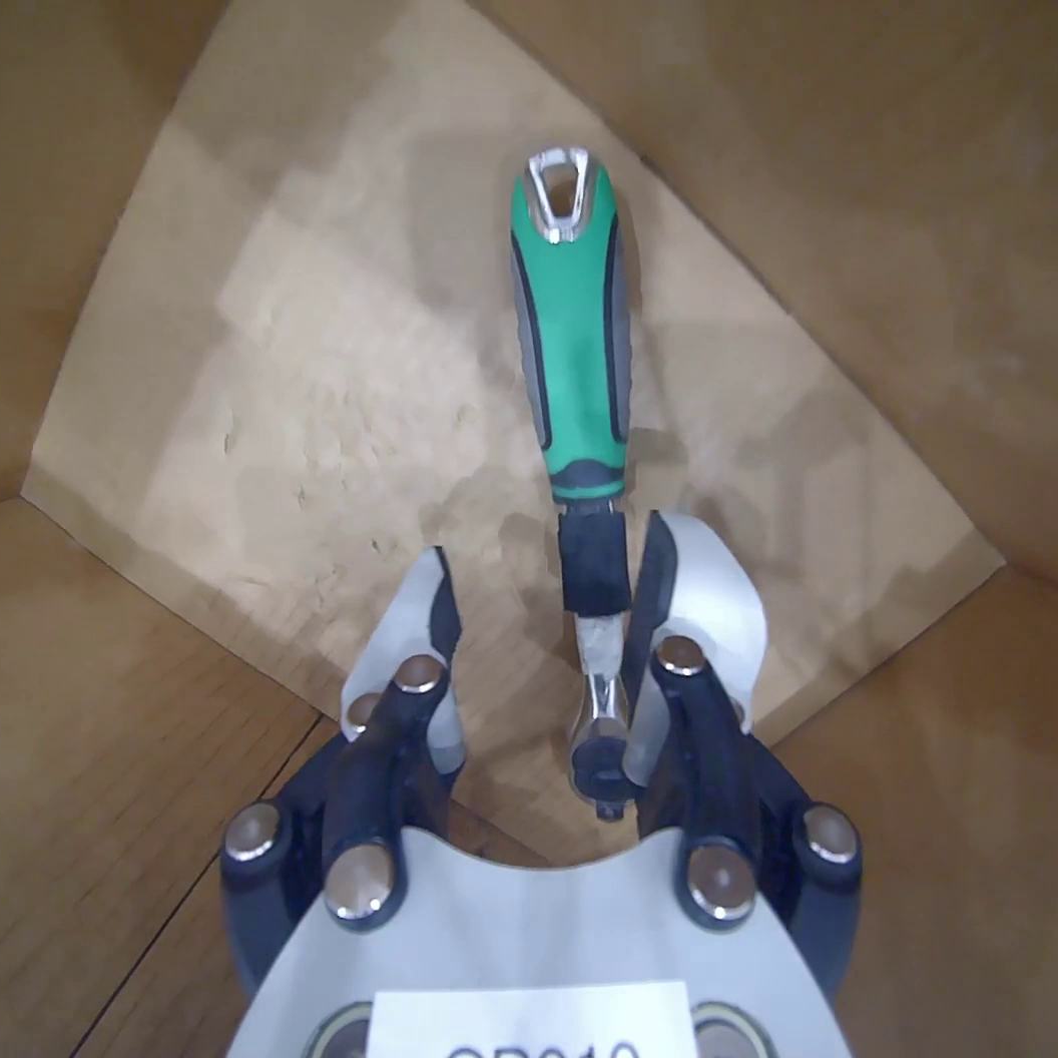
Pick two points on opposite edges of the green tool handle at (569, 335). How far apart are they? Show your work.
Real span ≈ 2.7 cm
Edges: (520, 341), (629, 330)
Span in pixels = √((629 − 520)² + (341 − 330)²) = 110 px
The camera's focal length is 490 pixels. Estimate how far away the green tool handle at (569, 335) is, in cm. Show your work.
Distance from the camera = focal length × real span ÷ span in pixels = 490 × 2.7 ÷ 110 = 12.0 cm
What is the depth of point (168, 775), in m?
0.144
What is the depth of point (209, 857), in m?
0.136
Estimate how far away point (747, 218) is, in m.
0.111
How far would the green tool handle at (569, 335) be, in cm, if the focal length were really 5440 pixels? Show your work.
Distance from the camera = focal length × real span ÷ span in pixels = 5440 × 2.7 ÷ 110 = 133.5 cm
